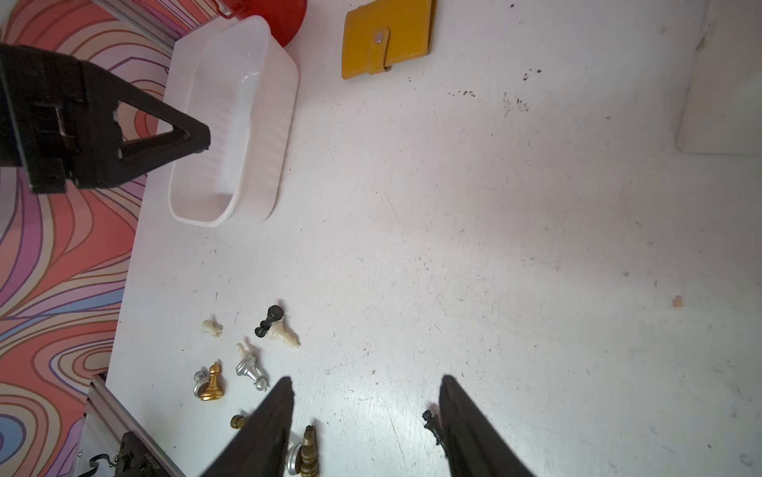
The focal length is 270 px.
the gold pawn at pixel (212, 393) alignment move from the gripper's centerline (centimeters; count right and up as positive) ... [-20.2, -23.3]
the gold pawn at pixel (212, 393) forward separation from fingertips along the gripper's pointing direction (centimeters) ... 16.0
